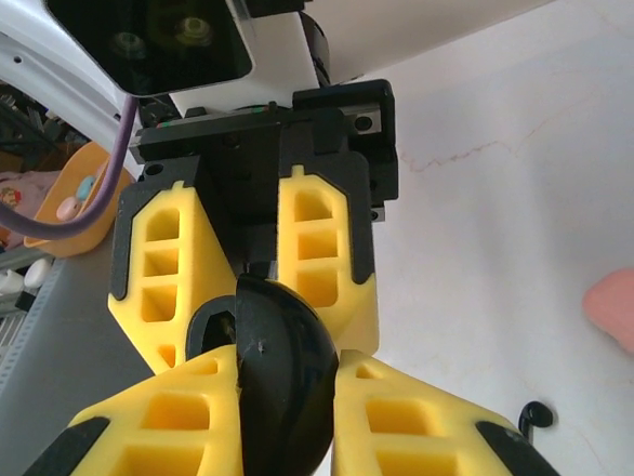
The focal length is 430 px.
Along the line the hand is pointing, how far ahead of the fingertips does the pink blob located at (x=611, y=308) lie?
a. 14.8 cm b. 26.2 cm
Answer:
a
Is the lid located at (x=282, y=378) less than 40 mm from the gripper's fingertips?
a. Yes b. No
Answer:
a
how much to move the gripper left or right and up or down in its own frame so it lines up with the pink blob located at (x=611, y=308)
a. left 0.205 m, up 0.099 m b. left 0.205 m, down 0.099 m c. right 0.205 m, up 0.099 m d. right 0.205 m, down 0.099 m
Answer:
d
